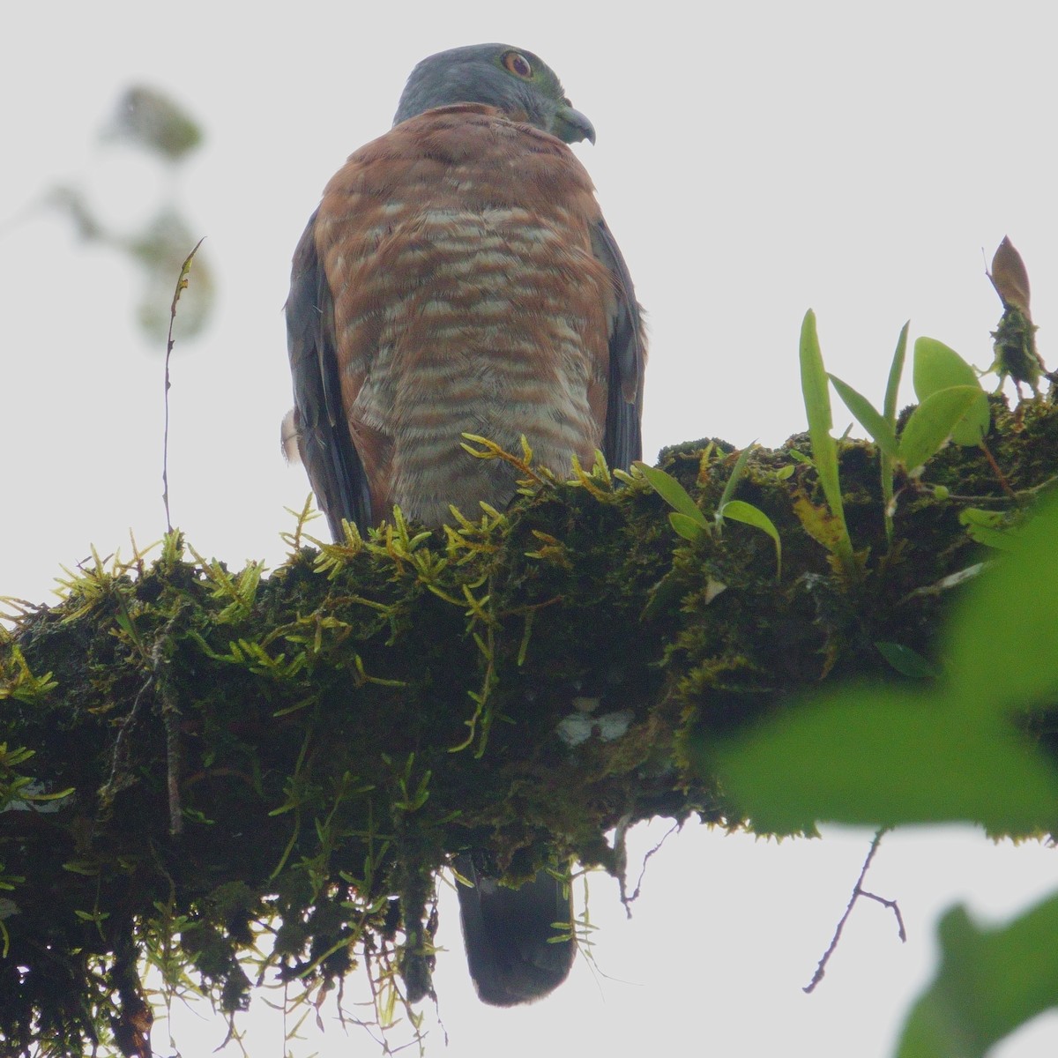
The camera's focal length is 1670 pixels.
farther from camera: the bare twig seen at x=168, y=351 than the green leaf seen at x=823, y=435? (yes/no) Yes
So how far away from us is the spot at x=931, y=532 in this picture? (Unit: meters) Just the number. 0.498
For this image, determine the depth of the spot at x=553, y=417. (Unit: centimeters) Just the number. 76.8
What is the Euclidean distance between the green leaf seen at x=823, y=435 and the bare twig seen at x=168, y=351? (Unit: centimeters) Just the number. 24.5
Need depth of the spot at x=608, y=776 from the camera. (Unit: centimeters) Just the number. 53.4
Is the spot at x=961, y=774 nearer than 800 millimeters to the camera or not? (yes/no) Yes
